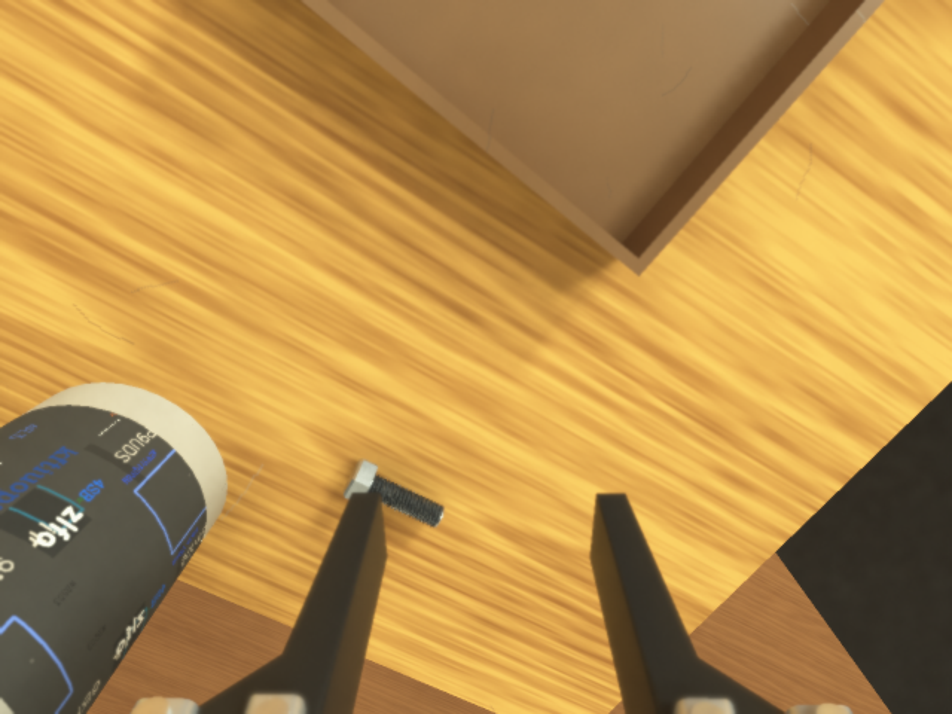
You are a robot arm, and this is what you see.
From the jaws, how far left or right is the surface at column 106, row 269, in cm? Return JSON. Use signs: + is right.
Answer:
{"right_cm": -10.7}
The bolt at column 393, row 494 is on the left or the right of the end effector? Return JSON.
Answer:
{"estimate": "left"}
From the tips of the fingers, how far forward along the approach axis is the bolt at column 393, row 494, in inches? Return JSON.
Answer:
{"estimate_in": 1.9}
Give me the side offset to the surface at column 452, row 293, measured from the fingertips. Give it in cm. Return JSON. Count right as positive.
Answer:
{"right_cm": -1.0}
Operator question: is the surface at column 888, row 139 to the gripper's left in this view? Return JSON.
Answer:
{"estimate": false}
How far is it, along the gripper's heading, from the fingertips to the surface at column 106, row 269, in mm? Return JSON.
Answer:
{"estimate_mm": 59}
